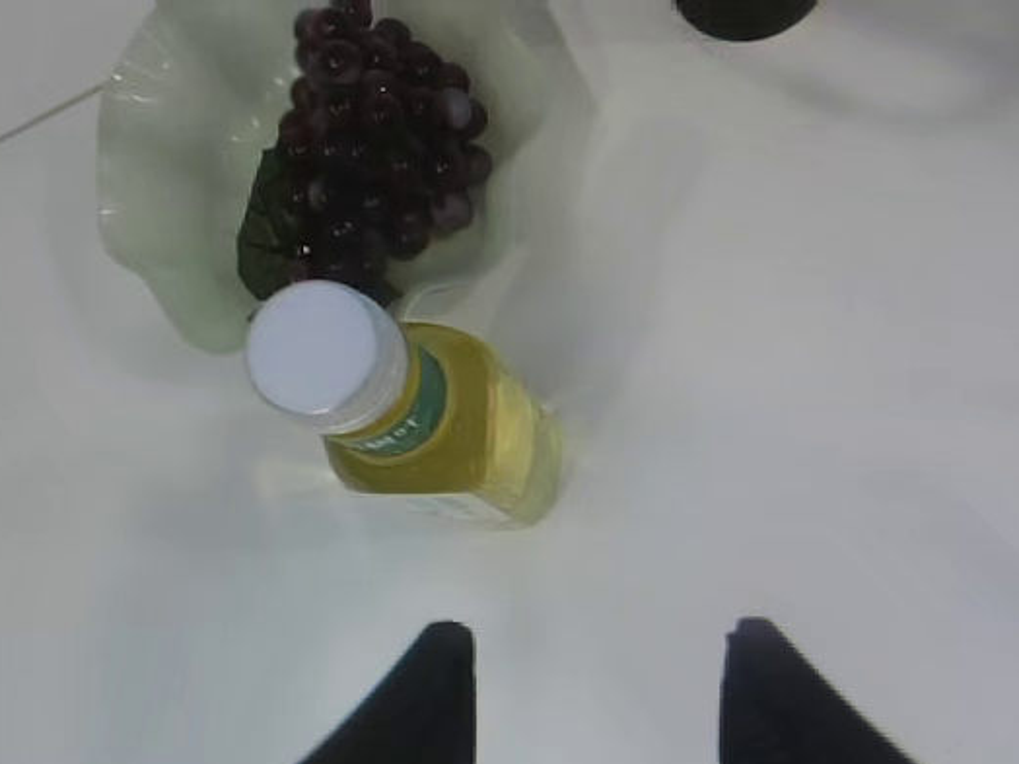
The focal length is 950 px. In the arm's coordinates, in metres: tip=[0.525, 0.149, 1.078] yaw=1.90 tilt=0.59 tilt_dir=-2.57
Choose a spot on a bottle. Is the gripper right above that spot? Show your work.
Bottle: at (452, 416)
Where the gripper would land: (695, 646)
Gap right in the image: about -0.074 m
Gap up in the image: about 0.075 m
Image right, in the arm's axes = (cos(yaw), sin(yaw)) = (cos(1.90), sin(1.90)) = (-0.323, 0.946)
Image up, in the arm's axes = (-sin(yaw), cos(yaw)) = (-0.946, -0.323)
Move = gap right * image right + gap up * image up = -0.074 * (-0.323, 0.946) + 0.075 * (-0.946, -0.323) = (-0.047, -0.094) m
Goal = tip + move = (0.525, 0.149) + (-0.047, -0.094) = (0.478, 0.055) m
Distance to move = sqrt((-0.047)^2 + (-0.094)^2) = 0.105 m
Lined up (within 0.02 m)? 0.105 >= 0.02, so no
